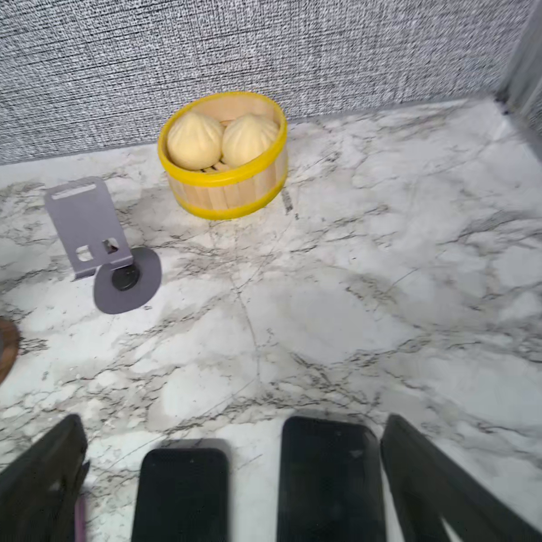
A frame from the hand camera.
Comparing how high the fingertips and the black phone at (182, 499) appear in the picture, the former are higher.
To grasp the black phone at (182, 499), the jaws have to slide left.
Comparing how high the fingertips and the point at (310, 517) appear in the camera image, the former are higher.
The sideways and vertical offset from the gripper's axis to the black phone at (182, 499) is 4.2 centimetres to the left and 16.3 centimetres down.
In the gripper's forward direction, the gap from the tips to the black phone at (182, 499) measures 6.7 centimetres.
